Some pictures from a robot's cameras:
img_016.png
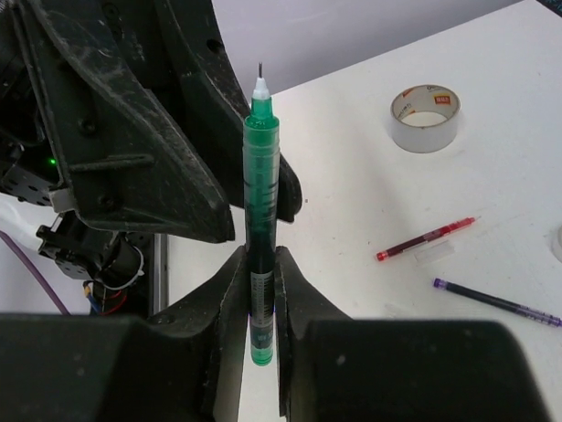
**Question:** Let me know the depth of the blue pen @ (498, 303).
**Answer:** 346 mm.

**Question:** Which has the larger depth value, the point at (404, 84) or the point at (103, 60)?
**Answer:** The point at (404, 84).

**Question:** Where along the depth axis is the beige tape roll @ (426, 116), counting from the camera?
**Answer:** 498 mm.

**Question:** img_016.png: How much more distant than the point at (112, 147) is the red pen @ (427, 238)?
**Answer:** 267 mm.

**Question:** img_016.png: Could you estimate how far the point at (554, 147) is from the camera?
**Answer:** 426 mm.

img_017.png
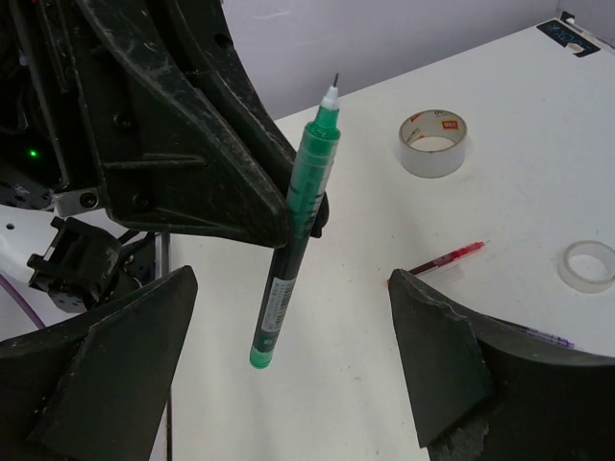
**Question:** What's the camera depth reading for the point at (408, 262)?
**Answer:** 434 mm.

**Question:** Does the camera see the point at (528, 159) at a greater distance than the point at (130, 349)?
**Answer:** Yes.

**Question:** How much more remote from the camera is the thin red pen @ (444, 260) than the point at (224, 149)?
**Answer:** 309 mm.

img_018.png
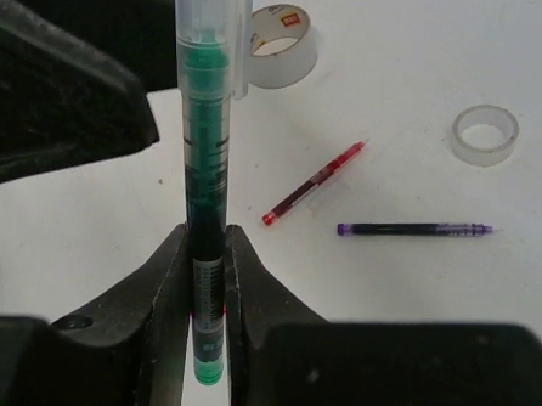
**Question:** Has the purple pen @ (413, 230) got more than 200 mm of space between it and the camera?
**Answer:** Yes.

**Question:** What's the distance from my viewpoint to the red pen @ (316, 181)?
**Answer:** 433 mm.

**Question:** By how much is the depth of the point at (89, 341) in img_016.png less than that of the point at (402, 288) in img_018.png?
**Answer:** 340 mm.

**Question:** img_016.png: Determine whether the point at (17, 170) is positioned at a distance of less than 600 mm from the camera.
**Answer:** Yes.

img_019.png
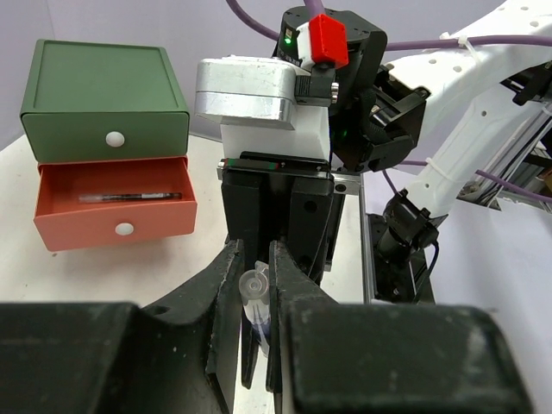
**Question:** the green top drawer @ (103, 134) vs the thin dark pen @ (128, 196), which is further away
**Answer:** The thin dark pen.

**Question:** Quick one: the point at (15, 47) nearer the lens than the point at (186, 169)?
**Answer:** No.

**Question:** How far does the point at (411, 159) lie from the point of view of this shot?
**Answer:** 816 mm.

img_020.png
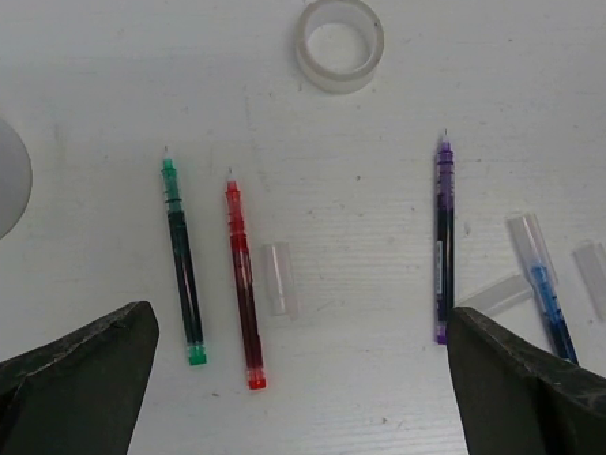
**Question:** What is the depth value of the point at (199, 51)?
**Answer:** 319 mm.

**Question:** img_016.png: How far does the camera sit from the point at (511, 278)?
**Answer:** 360 mm.

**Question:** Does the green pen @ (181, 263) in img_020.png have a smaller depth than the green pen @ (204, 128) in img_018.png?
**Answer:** No.

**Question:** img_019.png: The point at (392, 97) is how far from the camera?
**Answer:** 287 mm.

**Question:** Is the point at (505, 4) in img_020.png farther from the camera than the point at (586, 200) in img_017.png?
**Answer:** No.

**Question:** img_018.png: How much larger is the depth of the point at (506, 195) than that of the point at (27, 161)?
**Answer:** 302 mm.

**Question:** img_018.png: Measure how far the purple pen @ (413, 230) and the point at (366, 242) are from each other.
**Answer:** 38 mm.

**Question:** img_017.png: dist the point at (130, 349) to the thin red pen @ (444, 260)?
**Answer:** 378 mm.

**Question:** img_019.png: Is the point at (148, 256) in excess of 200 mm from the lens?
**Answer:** Yes.

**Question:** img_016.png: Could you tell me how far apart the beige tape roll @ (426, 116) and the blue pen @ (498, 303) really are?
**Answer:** 269 mm.

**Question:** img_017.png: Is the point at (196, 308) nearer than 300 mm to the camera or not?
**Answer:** No.

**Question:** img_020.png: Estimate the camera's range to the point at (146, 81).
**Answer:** 316 mm.

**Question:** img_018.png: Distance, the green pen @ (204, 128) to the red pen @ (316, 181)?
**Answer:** 341 mm.

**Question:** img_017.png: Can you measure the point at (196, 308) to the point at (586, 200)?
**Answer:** 476 mm.

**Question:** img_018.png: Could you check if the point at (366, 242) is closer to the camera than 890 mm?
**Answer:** Yes.

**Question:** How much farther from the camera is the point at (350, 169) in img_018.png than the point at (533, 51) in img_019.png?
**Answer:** 117 mm.

